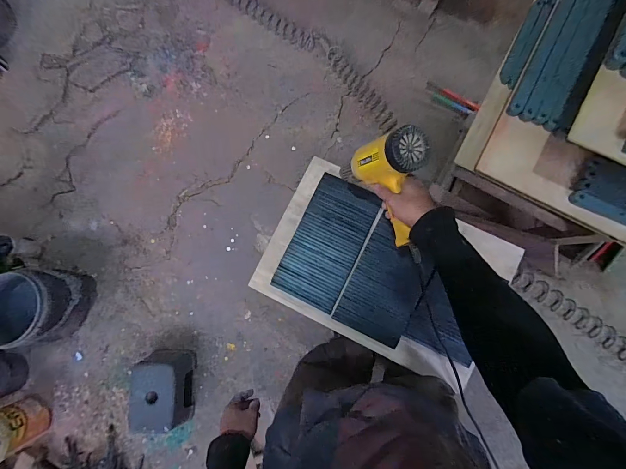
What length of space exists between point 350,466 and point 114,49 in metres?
2.10

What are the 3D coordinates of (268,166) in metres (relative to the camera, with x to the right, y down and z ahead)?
(-0.203, -0.313, 1.478)

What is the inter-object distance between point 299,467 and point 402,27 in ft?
5.58

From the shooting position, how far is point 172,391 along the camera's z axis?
49.52 inches

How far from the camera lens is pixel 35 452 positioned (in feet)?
4.53

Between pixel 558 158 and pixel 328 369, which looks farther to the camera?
pixel 328 369

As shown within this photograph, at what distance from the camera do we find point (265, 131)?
4.922 feet

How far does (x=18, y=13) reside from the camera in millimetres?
1767

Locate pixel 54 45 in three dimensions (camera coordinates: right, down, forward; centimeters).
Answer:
(-138.2, -101.1, 171.8)

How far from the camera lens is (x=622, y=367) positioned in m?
1.27

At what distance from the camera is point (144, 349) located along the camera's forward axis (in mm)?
1434

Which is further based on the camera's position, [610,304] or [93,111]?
[93,111]

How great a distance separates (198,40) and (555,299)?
78.47 inches

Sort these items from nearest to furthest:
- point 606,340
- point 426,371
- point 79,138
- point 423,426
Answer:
1. point 423,426
2. point 426,371
3. point 606,340
4. point 79,138

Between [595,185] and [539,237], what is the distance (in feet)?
2.52

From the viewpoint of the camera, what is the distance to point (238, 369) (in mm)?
1394

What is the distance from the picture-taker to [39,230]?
4.937 ft

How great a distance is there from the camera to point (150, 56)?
162.4 centimetres

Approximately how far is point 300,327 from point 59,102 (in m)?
1.69

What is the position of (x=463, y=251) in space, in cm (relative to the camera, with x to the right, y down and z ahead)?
(20.5, 2.3, 43.8)

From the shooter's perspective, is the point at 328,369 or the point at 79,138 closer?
the point at 328,369

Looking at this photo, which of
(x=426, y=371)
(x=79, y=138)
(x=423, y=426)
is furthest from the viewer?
(x=79, y=138)

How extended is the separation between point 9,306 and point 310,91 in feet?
5.20
